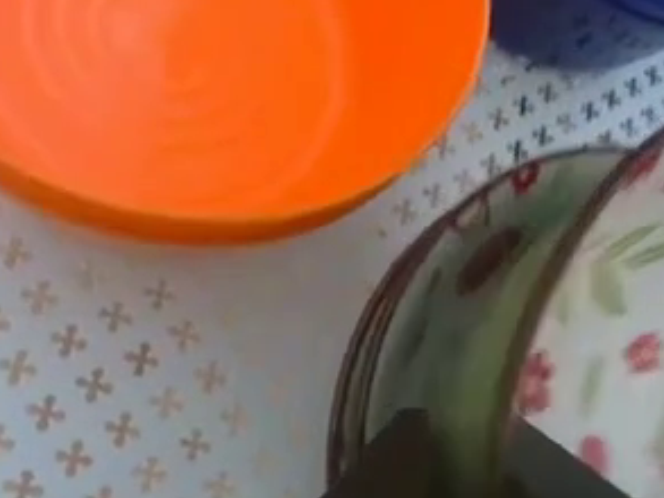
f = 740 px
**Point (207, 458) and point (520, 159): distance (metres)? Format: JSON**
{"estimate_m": 0.121}

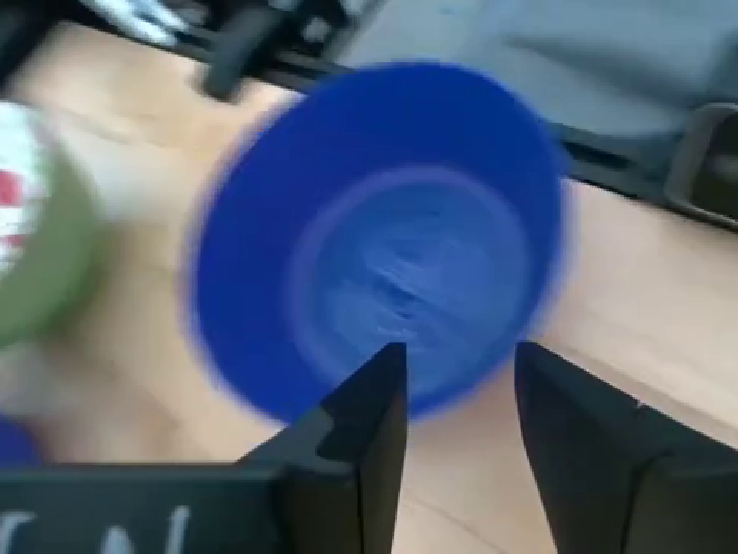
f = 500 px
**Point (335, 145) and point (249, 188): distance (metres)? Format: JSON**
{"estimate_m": 0.035}

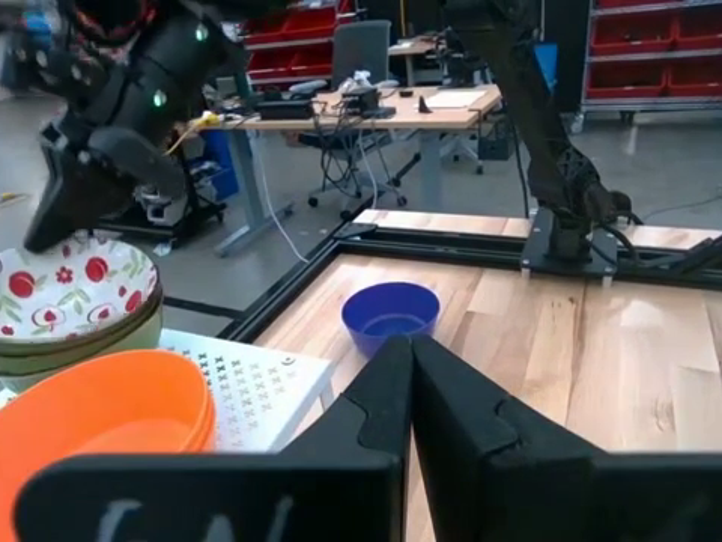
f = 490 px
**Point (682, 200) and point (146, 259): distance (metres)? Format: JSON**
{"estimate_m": 3.401}

